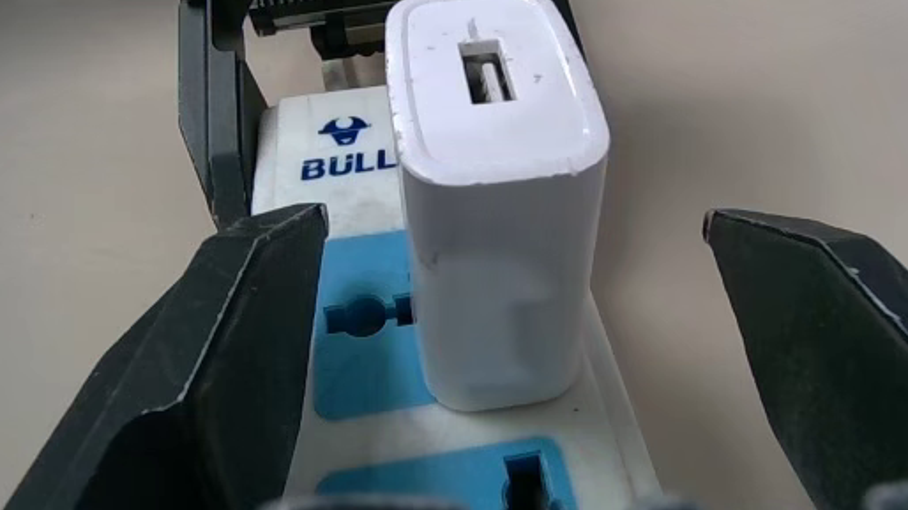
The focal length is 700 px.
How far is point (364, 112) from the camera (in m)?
0.152
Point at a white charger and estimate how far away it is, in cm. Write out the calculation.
Pixel: (495, 202)
Opposite edges: (405, 208), (603, 184)
Size in the image = sqrt((603 - 405)**2 + (208 - 184)**2) = 199 px
True size ~ 2.4 cm
Depth = focal length * true size / size in the image = 700 * 2.4 / 199 = 8.4 cm
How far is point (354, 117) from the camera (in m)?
0.151
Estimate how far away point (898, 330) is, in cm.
6.5
